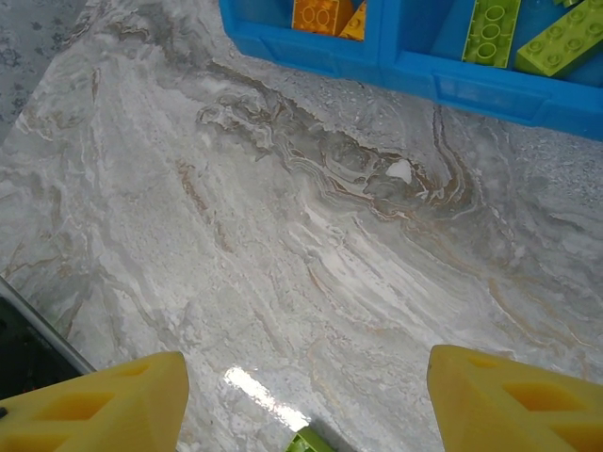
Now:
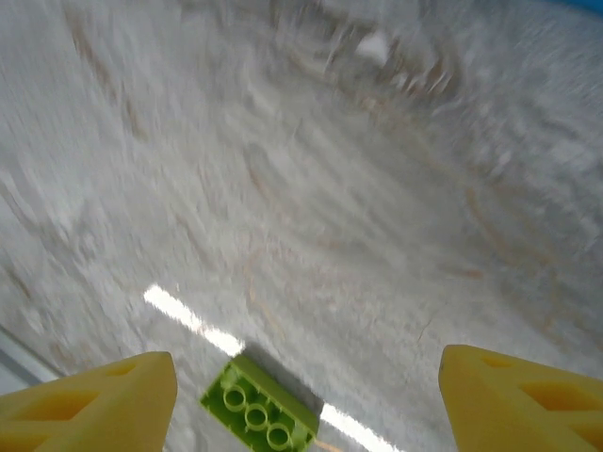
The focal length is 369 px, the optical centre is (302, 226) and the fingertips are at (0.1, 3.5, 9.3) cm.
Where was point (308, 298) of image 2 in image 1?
[361, 378]
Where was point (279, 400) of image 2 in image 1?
out of view
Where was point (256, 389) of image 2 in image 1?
out of view
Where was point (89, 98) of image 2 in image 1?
[191, 223]
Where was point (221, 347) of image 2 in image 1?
[291, 421]
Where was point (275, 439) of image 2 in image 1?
out of view
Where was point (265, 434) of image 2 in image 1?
out of view
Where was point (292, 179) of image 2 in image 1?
[342, 278]
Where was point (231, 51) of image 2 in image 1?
[291, 181]
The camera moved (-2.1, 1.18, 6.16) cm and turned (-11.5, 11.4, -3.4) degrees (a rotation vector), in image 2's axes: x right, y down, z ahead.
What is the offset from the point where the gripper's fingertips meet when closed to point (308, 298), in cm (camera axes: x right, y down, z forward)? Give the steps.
Match in image 1: (361, 378)
Lens distortion: small
With the camera's turn undone = (361, 378) rotated by (11.5, -11.4, 3.4) degrees = (279, 297)
Parallax in x = 279 - 308 = -29 px
Pixels from centre = 279 - 302 = -23 px
Depth = (focal length · move right - pixels from centre · move ahead) / parallax = (369 · (-2.1) - (-23) · 6.16) / (-29) = (-774.9 - (-141.68)) / (-29) = -633.22 / (-29) = 21.8 cm
Right of the camera = (x - centre x) · depth / focal length = (308 - 302) · 21.8 / 369 = 0.4 cm
Down from the camera = (y - centre y) · depth / focal length = (298 - 226) · 21.8 / 369 = 4.3 cm
From the fingertips = (right, down, depth) - fingertips = (0.4, 4.3, 21.8) - (0.1, 3.5, 9.3) = (0.3, 0.8, 12.5) cm
Between the fingers? no
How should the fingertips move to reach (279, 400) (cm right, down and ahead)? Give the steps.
Match in image 1: out of view, so can't triangulate
Depth ≈ 20.5 cm
Right of the camera = (x - centre x) · depth / focal length = (279 - 302) · 20.5 / 369 = -1.3 cm
Down from the camera = (y - centre y) · depth / focal length = (400 - 226) · 20.5 / 369 = 9.7 cm
From the fingertips = (right, down, depth) - fingertips = (-1.3, 9.7, 20.5) - (0.1, 3.5, 9.3) = (-1.4, 6.2, 11.2) cm
Between the fingers? no
